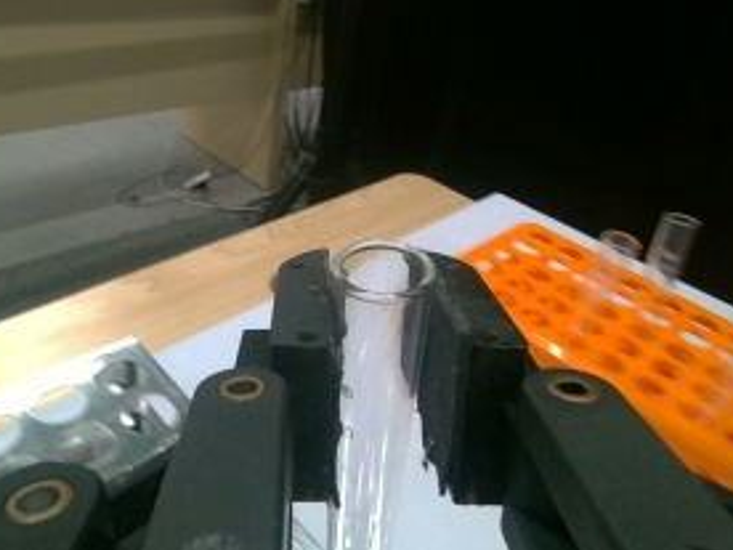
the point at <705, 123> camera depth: 1.0m
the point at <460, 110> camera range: 1.3m
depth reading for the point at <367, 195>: 0.6m
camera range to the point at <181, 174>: 2.0m
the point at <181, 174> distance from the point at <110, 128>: 0.5m
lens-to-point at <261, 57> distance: 1.7m
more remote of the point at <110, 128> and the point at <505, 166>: the point at <110, 128>
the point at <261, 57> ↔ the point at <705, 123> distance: 1.2m
